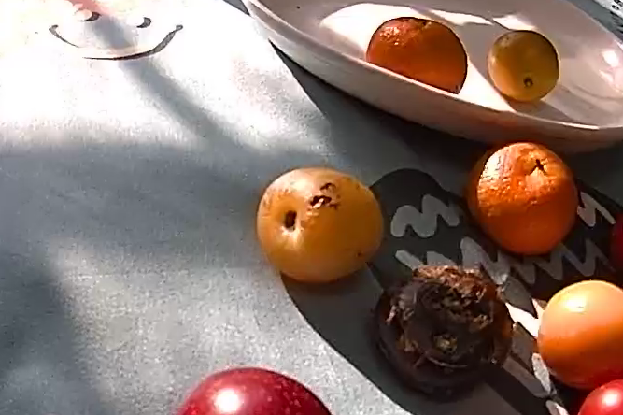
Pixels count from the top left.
Cutting a taut straight cable from the camera to each object, which object, the yellow pear or the small yellow fruit near (524, 65), gets the longer cable? -> the small yellow fruit
An arrow in the image starts at the yellow pear and ends at the small yellow fruit near (524, 65). Ignoring vertical movement, which way does it point, left or right? -> right
Suppose the yellow pear and the small yellow fruit near (524, 65) swapped positions. From the camera's view, which side of the yellow pear would the small yellow fruit near (524, 65) sit on, left or right? -> left
